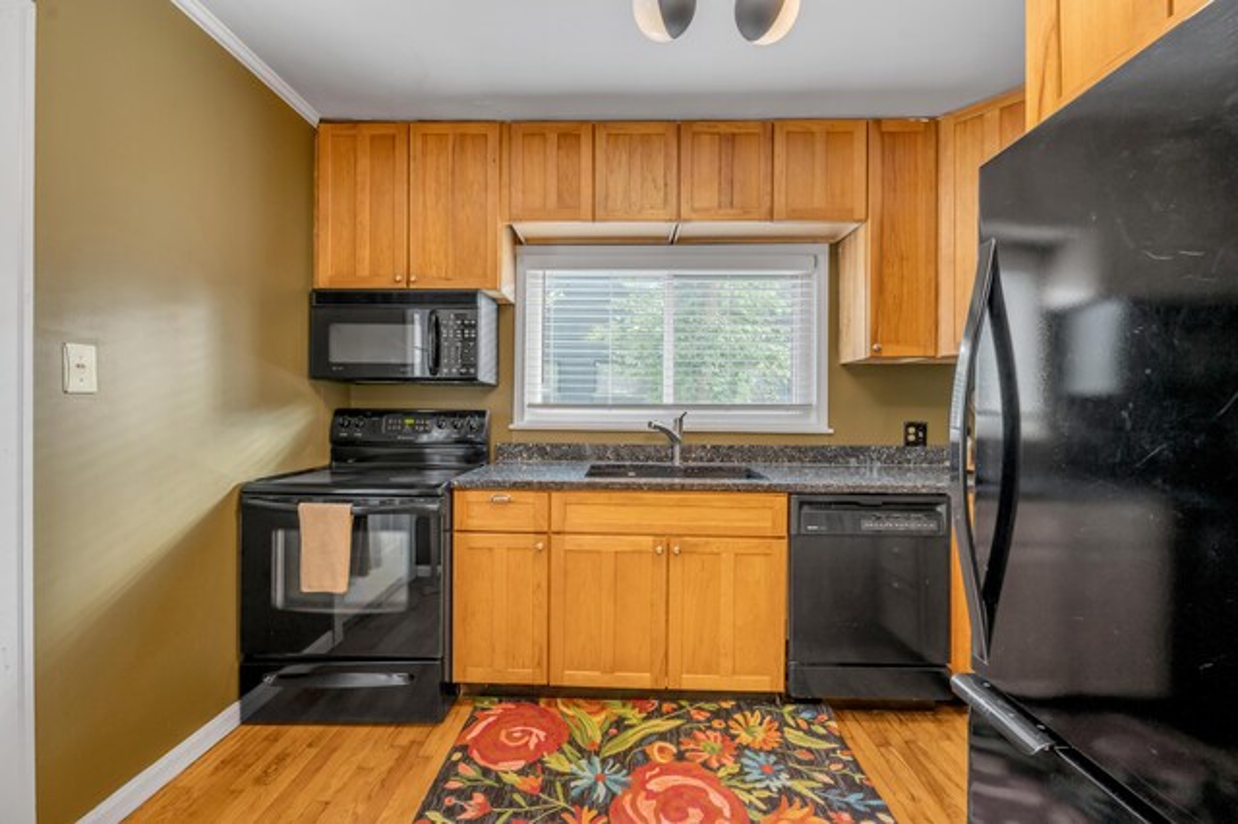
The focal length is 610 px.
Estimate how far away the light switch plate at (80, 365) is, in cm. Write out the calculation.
Edge pixels: (80, 342), (80, 394)
Real size ≈ 13.4 cm
Apparent size = 394 - 342 = 52 px
Distance from the camera = focal length * real size / apparent size = 610 * 13.4 / 52 = 157.2 cm
